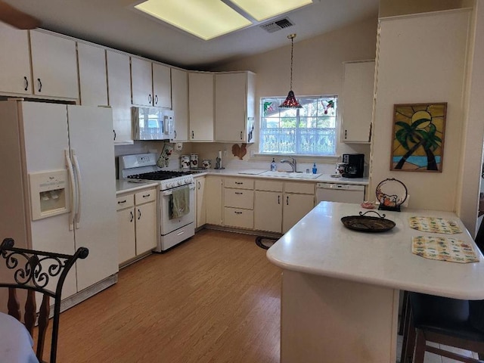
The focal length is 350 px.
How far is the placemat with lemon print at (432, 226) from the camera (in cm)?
218.4
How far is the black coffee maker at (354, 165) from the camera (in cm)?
442.6
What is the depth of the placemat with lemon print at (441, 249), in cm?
174.2
